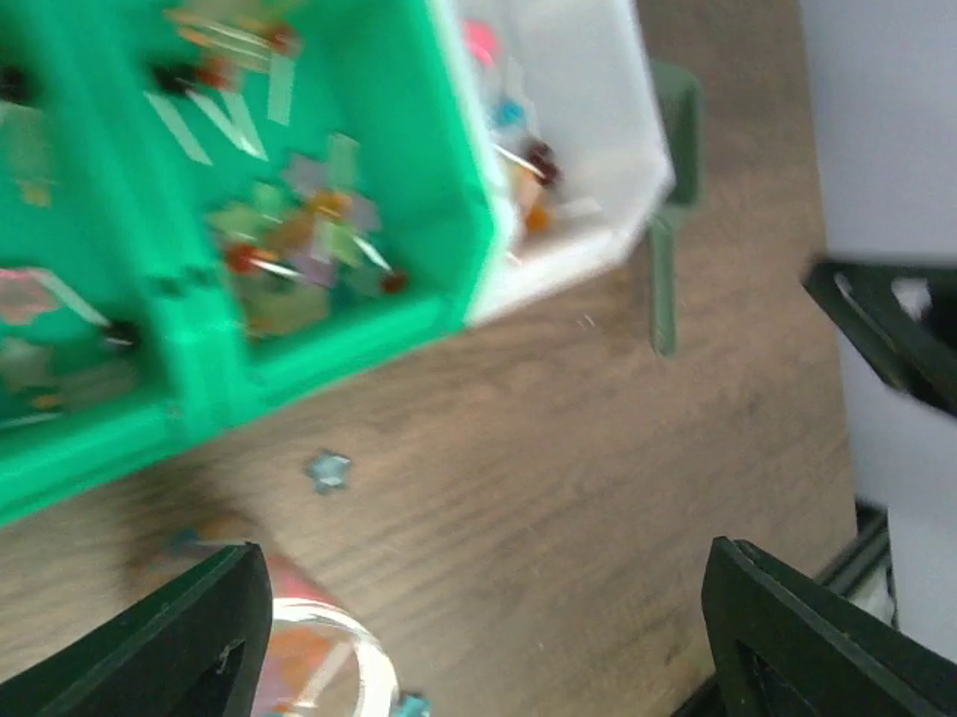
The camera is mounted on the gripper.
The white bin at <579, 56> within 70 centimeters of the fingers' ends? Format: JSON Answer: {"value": true}
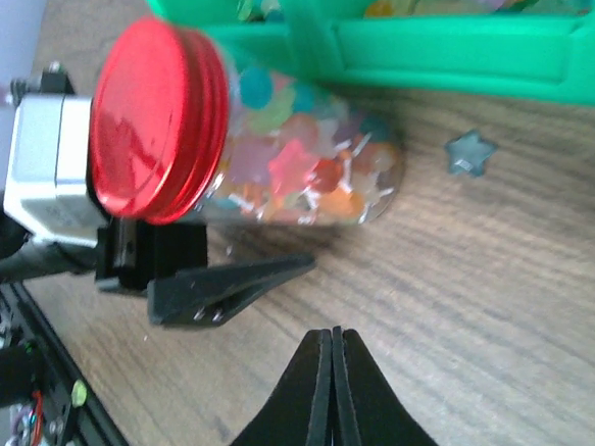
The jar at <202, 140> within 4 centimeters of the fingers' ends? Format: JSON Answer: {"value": false}
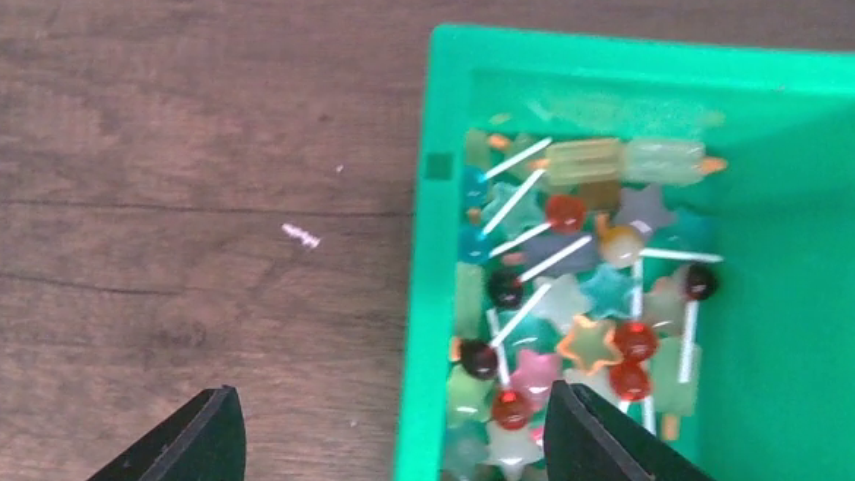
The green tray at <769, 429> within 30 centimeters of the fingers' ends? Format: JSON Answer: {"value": true}
